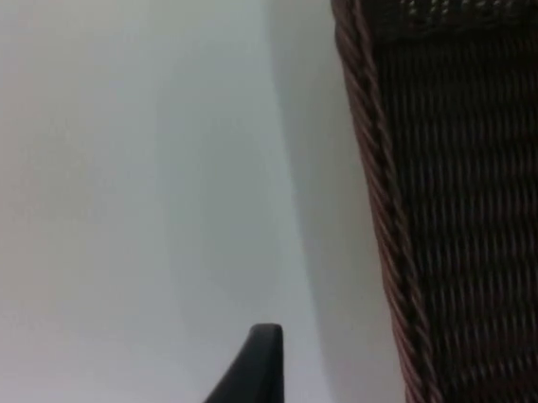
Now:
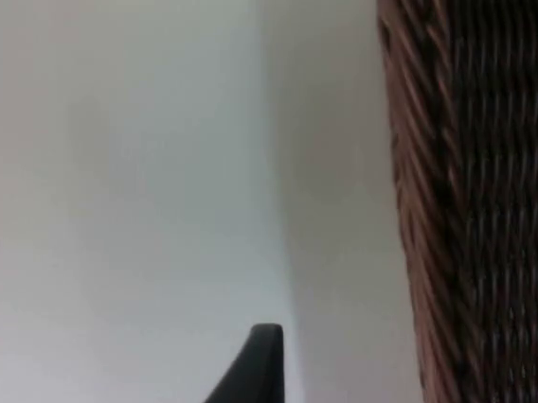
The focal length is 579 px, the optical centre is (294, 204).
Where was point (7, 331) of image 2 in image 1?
[117, 273]
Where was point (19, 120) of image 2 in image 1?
[129, 143]
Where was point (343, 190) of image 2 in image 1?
[338, 185]
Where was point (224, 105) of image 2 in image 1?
[256, 132]
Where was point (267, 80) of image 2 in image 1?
[284, 116]
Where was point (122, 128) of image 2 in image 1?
[192, 147]
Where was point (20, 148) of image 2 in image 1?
[129, 160]
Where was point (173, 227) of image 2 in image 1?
[224, 209]
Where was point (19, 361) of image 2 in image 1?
[124, 293]
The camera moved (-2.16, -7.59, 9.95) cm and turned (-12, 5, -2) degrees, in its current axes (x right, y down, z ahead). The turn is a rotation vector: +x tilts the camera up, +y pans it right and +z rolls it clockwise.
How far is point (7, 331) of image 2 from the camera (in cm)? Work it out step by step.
Match in image 1: (117, 273)
Lens distortion: small
With the camera's turn undone = (117, 273) rotated by (12, -5, 2) degrees = (60, 144)
Shift in y = 144 - 331 = -187 px
Pixels from centre = 144 - 204 = -60 px
Depth = (focal length * move down - pixels from centre * move ahead) / shift = (579 * (-7.59) - (-60) * 9.95) / (-187) = (-4394.61 - (-597)) / (-187) = -3797.61 / (-187) = 20.3 cm
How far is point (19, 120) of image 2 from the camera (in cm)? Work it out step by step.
Match in image 1: (129, 143)
Lens distortion: small
With the camera's turn undone = (129, 143) rotated by (12, -5, 2) degrees = (68, 5)
Shift in y = 5 - 120 = -115 px
Pixels from centre = 5 - 204 = -199 px
Depth = (focal length * move down - pixels from centre * move ahead) / shift = (579 * (-7.59) - (-199) * 9.95) / (-115) = (-4394.61 - (-1980.05)) / (-115) = -2414.56 / (-115) = 21.0 cm
